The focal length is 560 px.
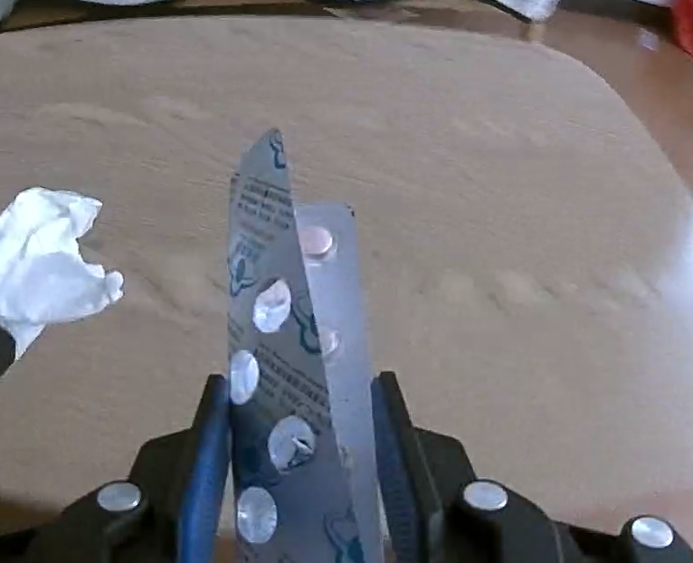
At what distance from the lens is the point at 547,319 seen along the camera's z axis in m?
0.33

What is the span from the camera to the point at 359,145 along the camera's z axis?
1.406 ft

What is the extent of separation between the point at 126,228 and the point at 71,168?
0.09 metres

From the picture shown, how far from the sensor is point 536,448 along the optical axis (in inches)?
10.79

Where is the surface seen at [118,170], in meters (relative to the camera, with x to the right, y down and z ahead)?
(-0.174, -0.084, 0.394)

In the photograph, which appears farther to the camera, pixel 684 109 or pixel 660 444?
pixel 684 109

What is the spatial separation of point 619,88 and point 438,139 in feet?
4.50

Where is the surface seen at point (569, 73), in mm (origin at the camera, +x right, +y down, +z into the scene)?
(247, -222, 543)

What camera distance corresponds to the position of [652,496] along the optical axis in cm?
25.6

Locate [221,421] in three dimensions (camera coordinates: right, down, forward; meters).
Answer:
(-0.024, 0.028, 0.105)

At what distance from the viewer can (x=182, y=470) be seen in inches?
3.37

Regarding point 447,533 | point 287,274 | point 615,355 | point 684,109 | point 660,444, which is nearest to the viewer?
point 447,533

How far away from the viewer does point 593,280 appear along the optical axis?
1.158ft

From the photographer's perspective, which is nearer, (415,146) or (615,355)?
(615,355)

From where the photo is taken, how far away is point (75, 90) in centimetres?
47.1

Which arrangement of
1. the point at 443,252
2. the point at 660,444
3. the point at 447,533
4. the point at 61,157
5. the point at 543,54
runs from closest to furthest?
the point at 447,533
the point at 660,444
the point at 443,252
the point at 61,157
the point at 543,54

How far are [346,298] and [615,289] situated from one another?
0.943ft

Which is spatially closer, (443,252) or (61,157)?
(443,252)

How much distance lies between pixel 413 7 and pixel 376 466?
1141 mm

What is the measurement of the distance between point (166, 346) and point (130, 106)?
26.3 cm

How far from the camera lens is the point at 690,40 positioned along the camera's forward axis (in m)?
1.74

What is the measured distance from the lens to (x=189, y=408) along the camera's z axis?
277 mm

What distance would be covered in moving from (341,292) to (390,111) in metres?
0.36
